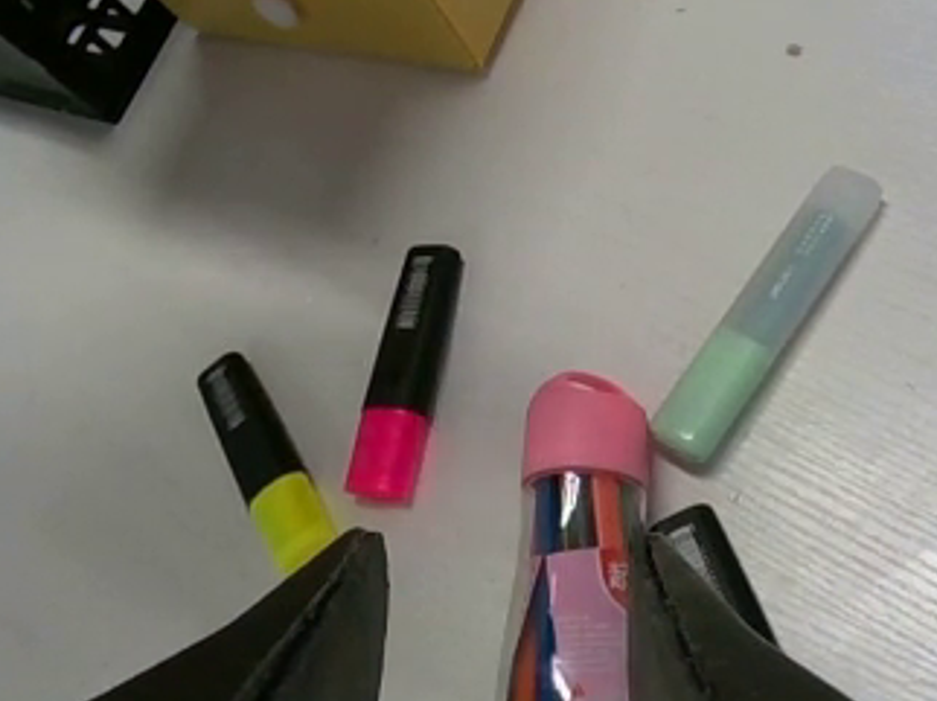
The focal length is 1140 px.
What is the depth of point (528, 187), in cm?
46.5
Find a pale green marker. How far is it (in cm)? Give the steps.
Pixel: (723, 379)
Edges: (672, 451), (865, 174)
Size in pixels = √((865 - 672)² + (451 - 174)²) = 338 px
Real size ≈ 12.0 cm
Distance from the camera = focal length · real size / size in pixels = 1140 · 12.0 / 338 = 40.5 cm
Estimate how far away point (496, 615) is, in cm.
40.5
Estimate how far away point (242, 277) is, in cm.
50.9
